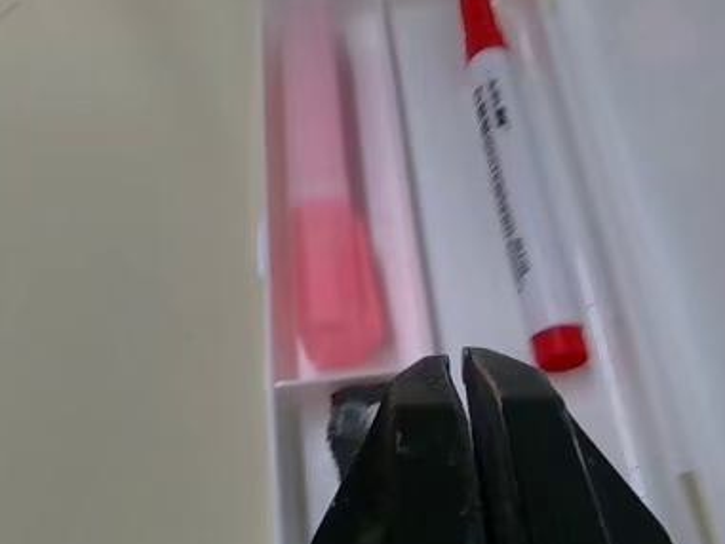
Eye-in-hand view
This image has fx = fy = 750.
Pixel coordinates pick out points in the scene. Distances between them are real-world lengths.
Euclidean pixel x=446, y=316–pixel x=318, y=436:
4 cm
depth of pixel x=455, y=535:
6 cm
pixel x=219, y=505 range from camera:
16 cm
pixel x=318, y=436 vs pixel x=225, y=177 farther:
pixel x=225, y=177
